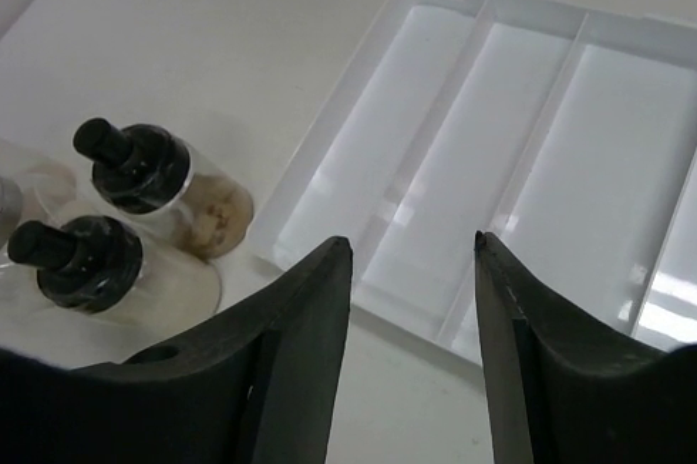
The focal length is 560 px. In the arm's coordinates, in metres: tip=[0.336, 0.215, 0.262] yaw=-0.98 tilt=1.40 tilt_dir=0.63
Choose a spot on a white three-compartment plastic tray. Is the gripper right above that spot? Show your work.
White three-compartment plastic tray: pixel (646, 155)
Spot straight below the gripper: (510, 385)
Gap right in the picture ≈ 0.105 m
Gap up in the picture ≈ 0.144 m
Picture right, in the arm's axes = (cos(yaw), sin(yaw)) = (cos(-0.98), sin(-0.98)) = (0.557, -0.830)
Picture up, in the arm's axes = (-sin(yaw), cos(yaw)) = (0.830, 0.557)
Move = gap right × picture right + gap up × picture up = 0.105 × (0.557, -0.830) + 0.144 × (0.830, 0.557) = (0.178, -0.007) m
Target = tip + move = (0.336, 0.215) + (0.178, -0.007) = (0.514, 0.208) m
Distance to move = √(0.178² + (-0.007)²) = 0.178 m
Lined up (within 0.02 m)? 0.178 ≥ 0.02, so no
